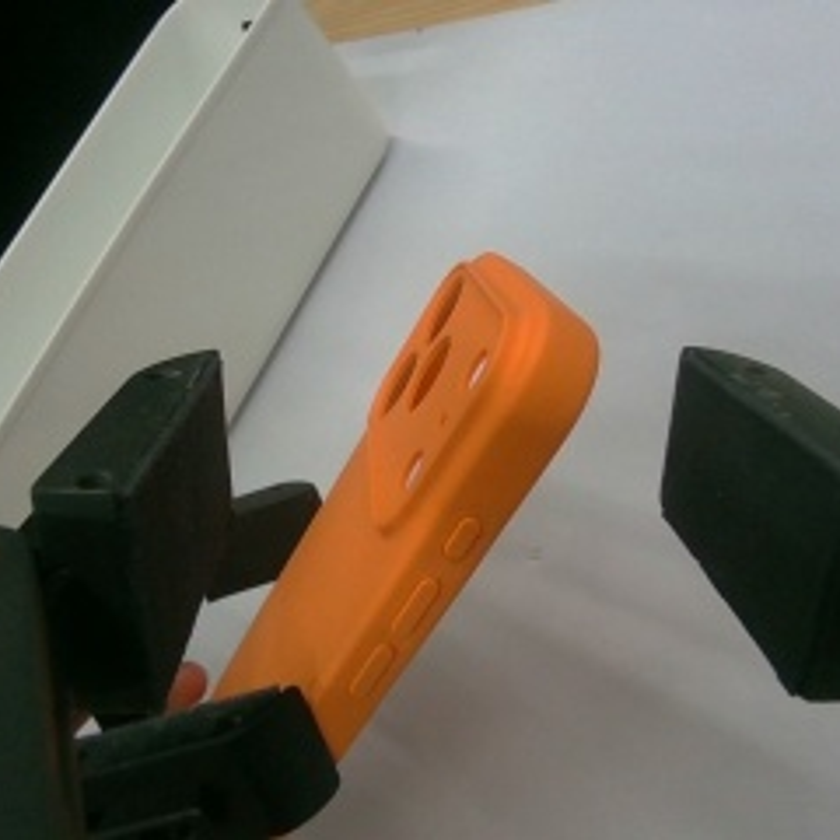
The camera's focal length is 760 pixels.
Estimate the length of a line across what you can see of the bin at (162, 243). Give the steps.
Actual size: about 13.5 cm
Opposite edges: (28, 215), (262, 370)
Size in pixels = sqrt((262 - 28)^2 + (370 - 215)^2) = 281 px
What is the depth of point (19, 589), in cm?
6.9
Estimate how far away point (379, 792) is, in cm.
23.0
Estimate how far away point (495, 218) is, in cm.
31.8
